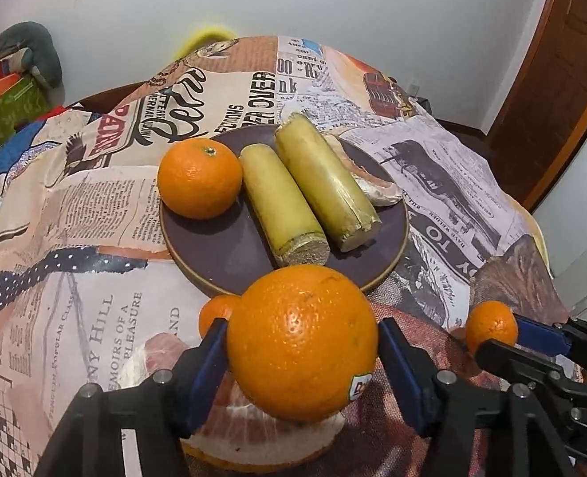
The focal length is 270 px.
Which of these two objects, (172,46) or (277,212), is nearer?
(277,212)

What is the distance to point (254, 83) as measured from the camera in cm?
42.6

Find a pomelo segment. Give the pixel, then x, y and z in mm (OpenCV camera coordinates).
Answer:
(379,191), at (68, -38, 210)

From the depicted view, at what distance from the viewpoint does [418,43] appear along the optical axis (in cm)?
122.2

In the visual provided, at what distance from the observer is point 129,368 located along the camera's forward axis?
0.114 meters

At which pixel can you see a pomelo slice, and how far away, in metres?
(261, 448), 0.091 metres

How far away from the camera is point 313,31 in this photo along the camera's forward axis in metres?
1.135

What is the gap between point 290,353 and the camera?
0.083 m

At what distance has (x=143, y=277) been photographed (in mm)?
157

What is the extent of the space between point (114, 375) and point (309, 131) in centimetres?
20.8

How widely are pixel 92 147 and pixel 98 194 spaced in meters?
0.116

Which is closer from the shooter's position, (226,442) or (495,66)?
(226,442)

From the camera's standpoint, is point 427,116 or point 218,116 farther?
point 427,116

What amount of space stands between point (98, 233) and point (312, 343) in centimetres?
18.2

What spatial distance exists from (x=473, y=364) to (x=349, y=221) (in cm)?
13.2

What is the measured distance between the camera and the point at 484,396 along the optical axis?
0.057 m

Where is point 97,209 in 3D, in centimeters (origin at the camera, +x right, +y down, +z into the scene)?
(-16.6, -2.7, 18.7)

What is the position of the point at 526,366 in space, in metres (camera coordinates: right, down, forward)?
(0.116, 0.063, 0.087)

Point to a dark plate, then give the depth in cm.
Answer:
(226,255), 17.5 cm

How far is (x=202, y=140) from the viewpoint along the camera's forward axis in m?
0.183
